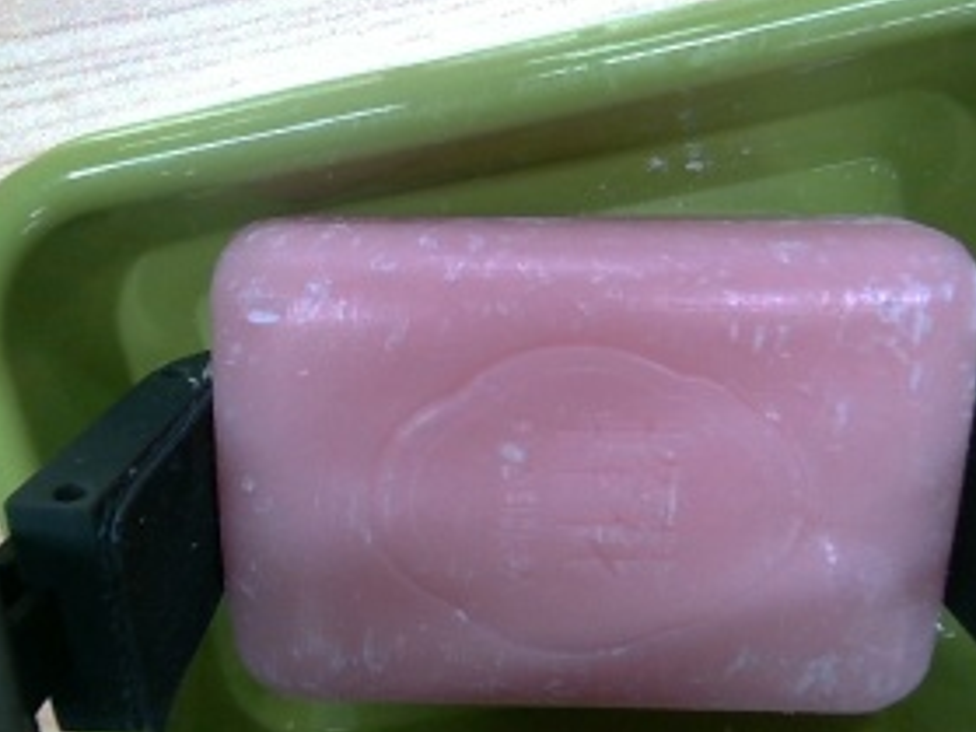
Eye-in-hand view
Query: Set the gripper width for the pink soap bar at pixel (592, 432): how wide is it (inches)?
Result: About 1.9 in
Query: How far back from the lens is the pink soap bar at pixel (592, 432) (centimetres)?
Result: About 6.9 cm
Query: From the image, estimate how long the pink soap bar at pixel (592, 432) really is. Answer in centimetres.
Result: About 7.0 cm
